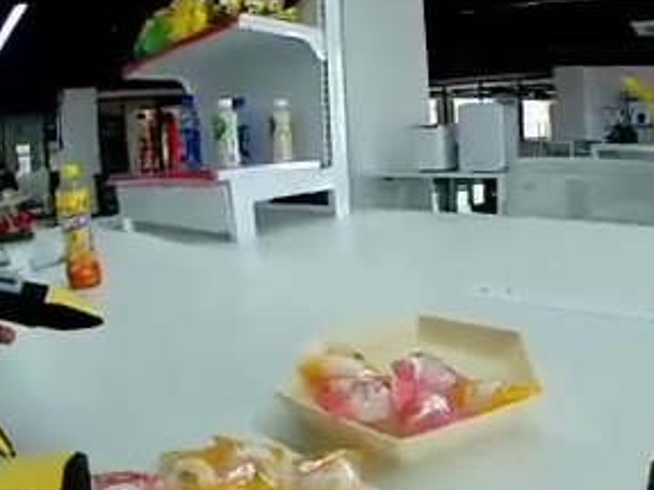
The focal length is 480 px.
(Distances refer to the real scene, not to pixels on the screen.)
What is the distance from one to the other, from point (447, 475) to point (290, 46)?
1.206 meters

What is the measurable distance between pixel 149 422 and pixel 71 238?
20.48 inches

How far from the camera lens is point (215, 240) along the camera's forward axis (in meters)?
1.175

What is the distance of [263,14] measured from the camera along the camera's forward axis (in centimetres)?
114.1

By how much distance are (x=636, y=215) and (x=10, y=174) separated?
694.5cm

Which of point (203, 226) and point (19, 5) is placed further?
point (19, 5)

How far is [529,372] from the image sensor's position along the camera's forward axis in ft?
1.112

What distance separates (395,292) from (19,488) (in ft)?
2.021

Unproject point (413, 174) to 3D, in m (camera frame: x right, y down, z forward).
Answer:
(0.520, -0.426, 2.840)

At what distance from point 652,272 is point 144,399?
0.716m

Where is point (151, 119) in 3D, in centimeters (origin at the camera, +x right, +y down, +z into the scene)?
(-59.4, -41.5, 150.1)

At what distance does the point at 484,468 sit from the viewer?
0.281m

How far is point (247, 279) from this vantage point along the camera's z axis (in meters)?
0.794

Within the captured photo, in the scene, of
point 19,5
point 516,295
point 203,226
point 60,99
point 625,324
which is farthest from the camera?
point 60,99

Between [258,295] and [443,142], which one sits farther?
[443,142]

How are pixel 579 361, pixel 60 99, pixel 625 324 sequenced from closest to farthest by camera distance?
pixel 579 361 → pixel 625 324 → pixel 60 99

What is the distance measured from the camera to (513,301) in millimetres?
580

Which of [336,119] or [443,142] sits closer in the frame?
[336,119]

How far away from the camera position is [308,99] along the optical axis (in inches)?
51.10

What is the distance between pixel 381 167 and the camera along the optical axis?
10.538 feet

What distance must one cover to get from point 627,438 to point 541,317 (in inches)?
9.96

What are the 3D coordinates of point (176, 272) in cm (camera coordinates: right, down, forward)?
(-28.4, 5.2, 87.5)

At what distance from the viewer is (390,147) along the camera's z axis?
3290 mm
